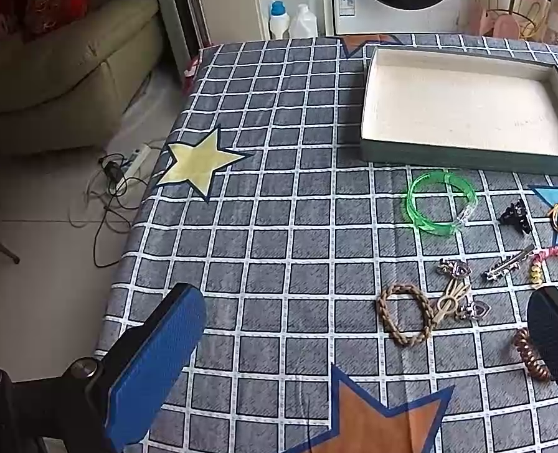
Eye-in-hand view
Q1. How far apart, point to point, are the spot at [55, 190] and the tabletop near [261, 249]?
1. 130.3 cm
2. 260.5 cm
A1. 1

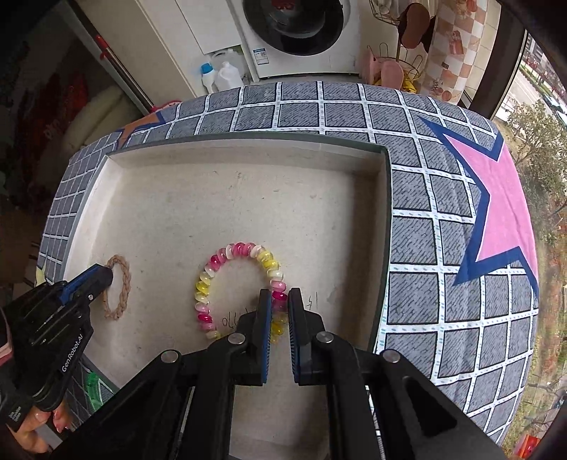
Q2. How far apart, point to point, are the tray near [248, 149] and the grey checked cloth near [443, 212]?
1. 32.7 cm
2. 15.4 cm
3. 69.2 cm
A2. 2

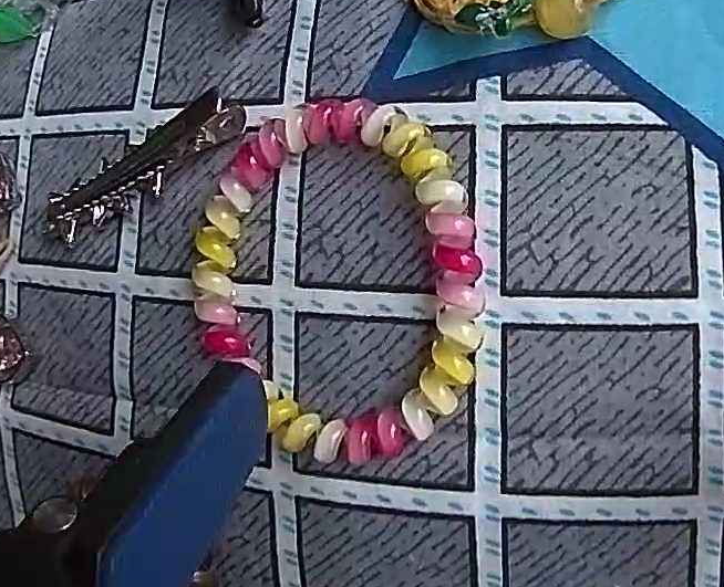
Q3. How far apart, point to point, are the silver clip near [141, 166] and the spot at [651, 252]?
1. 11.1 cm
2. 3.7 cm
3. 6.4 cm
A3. 1

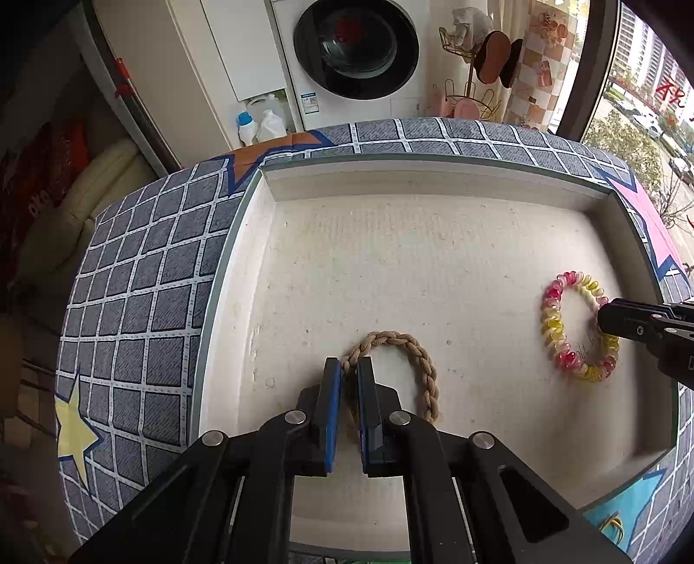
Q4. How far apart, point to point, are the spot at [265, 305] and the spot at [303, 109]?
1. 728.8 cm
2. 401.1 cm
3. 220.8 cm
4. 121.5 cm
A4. 4

